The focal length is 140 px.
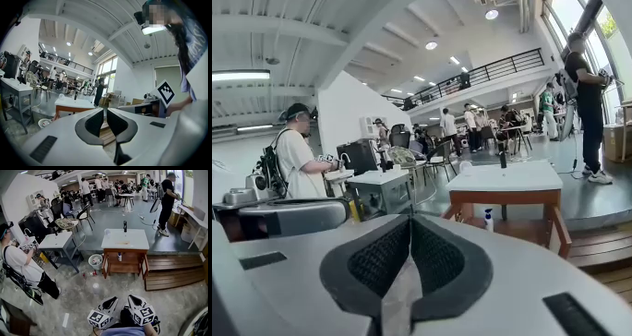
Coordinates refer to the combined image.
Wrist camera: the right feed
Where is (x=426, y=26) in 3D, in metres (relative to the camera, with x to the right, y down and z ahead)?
(0.312, -5.903, 4.113)

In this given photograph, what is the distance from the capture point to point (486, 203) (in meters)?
0.735

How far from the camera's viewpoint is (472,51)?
483.7 centimetres

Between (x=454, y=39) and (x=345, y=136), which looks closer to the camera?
(x=345, y=136)

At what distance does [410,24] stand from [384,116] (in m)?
4.063

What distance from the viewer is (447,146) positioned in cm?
221.2

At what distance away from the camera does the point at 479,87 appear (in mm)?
5390

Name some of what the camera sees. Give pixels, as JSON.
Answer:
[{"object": "cabinet", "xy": [502, 180]}]

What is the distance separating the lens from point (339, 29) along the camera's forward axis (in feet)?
3.953

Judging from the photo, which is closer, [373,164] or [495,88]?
[373,164]

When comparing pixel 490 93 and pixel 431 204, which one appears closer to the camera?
pixel 431 204

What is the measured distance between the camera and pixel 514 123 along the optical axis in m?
2.823

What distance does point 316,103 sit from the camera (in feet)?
8.131

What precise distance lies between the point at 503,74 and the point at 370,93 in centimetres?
552.1

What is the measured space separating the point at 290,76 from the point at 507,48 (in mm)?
7527

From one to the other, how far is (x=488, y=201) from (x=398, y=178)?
3.012 feet

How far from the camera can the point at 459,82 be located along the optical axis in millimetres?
5973

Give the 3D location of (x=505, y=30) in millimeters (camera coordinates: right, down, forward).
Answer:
(3643, -5484, 3688)
